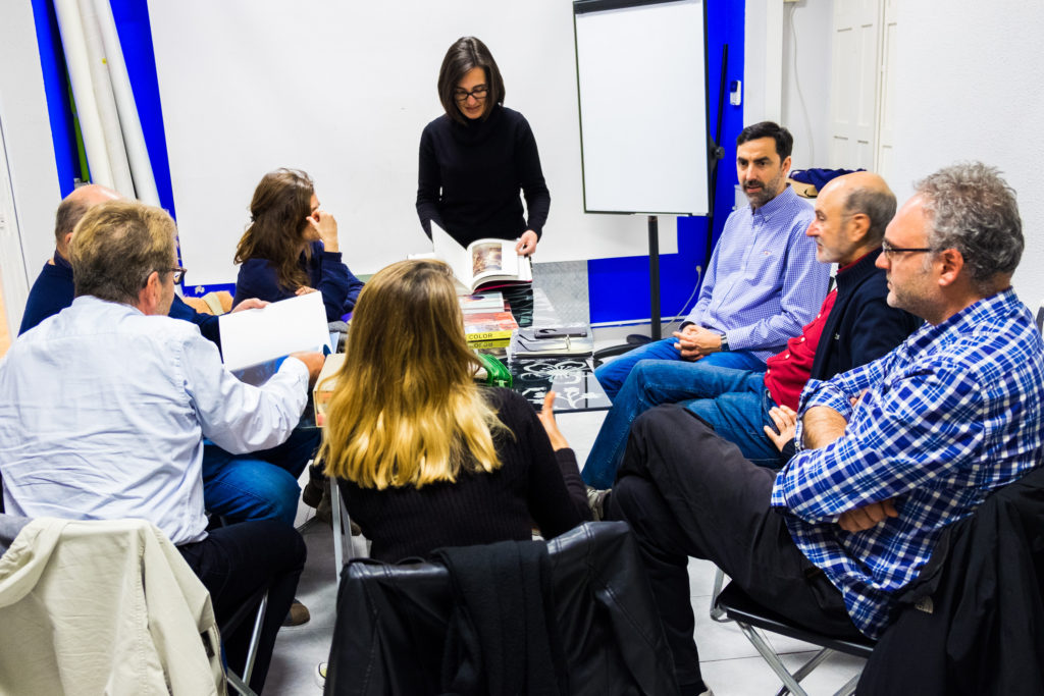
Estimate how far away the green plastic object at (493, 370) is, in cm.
226.2
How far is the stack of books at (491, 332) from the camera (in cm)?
248.0
